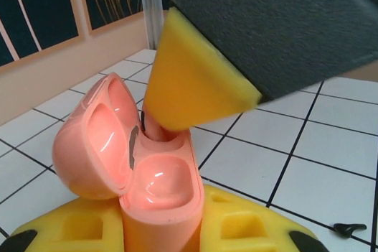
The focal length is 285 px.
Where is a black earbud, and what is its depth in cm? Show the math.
Location: (347, 228)
Edges: (333, 230), (362, 230)
Size in the image = 362 - 333 = 29 px
Physical size ≈ 3.0 cm
Distance from the camera = focal length × physical size / size in the image = 285 × 3.0 / 29 = 29.5 cm
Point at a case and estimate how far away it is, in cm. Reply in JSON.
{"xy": [162, 189], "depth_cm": 7.7}
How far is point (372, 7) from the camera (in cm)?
6.1
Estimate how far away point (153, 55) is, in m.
0.82
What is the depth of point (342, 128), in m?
0.44
